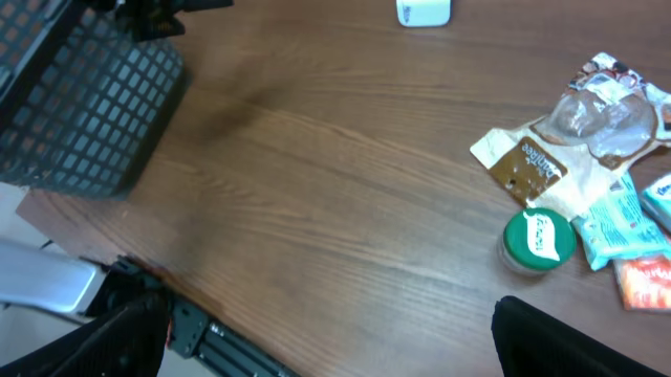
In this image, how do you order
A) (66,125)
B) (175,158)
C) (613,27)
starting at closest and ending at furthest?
(613,27) → (66,125) → (175,158)

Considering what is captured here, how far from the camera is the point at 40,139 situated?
1.726ft

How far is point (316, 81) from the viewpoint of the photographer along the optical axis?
64.1 cm

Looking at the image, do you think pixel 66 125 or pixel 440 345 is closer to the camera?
pixel 440 345

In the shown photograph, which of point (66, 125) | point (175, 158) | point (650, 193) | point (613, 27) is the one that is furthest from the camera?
point (175, 158)

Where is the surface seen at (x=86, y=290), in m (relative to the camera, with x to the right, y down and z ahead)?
(-0.301, 0.127, 0.412)

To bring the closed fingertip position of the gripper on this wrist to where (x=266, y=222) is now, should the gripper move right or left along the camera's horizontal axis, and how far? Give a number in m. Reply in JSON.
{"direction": "left", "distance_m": 0.109}

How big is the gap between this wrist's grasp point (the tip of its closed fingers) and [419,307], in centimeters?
39.2

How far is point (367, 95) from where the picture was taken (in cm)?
59.1

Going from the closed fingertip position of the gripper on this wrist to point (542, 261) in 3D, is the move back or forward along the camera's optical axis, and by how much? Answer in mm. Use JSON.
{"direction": "forward", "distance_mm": 249}

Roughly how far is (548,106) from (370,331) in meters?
0.405

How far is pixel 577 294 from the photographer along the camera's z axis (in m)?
0.396

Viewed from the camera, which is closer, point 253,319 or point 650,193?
point 650,193

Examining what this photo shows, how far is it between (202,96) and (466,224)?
586mm

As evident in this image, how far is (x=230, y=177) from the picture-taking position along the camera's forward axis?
62.8 cm

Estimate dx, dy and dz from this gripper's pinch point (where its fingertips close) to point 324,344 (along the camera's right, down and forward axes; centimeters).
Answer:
(-1.1, 18.4, 37.7)

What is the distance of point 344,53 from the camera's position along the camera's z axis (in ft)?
2.103

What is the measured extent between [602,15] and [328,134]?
1.476 ft

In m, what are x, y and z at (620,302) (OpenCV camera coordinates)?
(0.326, 0.130, 0.381)

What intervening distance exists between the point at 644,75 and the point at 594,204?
0.211m

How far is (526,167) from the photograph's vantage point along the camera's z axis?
1.438 ft

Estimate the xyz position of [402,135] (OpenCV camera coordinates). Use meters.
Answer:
(0.111, -0.082, 0.542)

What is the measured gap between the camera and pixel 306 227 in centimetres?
54.2

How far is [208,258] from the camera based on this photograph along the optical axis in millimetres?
584

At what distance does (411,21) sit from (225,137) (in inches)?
15.98

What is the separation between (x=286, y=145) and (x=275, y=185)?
0.258 feet

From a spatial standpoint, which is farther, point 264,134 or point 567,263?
point 264,134
